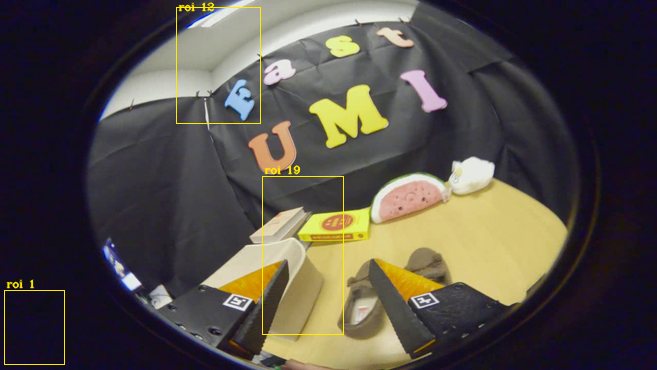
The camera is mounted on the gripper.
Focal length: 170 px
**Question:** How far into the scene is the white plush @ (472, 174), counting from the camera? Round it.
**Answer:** 45 cm

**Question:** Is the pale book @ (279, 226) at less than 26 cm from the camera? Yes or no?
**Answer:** No

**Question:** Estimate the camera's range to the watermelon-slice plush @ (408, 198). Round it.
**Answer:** 54 cm

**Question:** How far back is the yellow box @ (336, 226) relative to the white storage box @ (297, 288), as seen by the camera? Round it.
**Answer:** 32 cm

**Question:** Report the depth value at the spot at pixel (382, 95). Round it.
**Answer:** 73 cm

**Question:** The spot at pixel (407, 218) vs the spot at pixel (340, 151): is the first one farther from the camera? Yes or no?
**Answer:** No

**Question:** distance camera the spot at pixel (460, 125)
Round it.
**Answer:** 66 cm

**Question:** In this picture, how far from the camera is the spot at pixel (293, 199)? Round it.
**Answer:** 99 cm

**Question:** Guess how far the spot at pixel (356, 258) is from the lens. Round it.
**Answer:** 44 cm

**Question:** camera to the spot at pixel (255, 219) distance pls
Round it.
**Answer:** 108 cm

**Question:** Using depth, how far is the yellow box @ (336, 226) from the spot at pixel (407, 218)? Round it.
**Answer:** 27 cm

